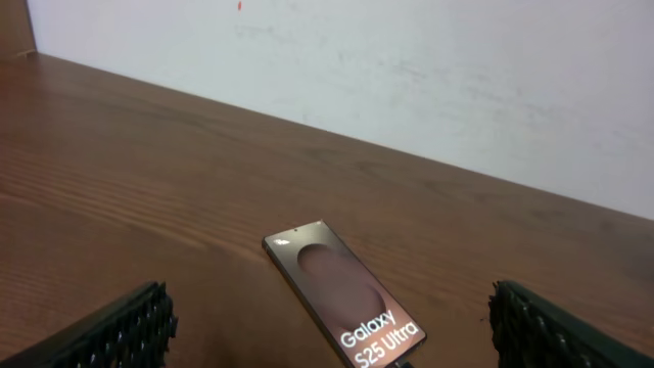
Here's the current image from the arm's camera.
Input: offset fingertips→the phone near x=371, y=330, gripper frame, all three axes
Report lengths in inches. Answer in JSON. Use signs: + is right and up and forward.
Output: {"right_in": 1.4, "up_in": -6.2, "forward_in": 4.8}
